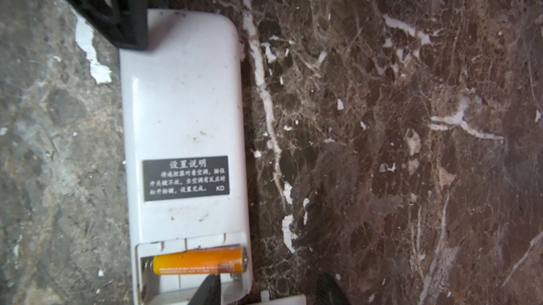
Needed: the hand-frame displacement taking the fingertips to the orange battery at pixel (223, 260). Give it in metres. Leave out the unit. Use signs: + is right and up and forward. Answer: -0.02, 0.00, 0.01
